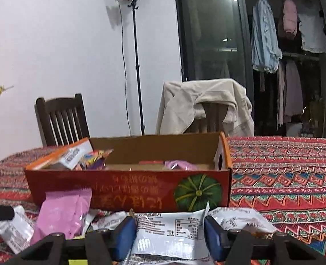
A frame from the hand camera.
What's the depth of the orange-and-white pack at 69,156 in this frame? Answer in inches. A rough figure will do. 13 in
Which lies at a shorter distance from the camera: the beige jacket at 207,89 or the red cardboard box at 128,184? The red cardboard box
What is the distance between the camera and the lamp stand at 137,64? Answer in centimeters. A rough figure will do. 184 cm
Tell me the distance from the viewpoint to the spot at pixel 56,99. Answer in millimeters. 1031 mm
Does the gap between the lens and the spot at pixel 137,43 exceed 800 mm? Yes
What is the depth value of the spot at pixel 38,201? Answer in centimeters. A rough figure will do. 31 cm
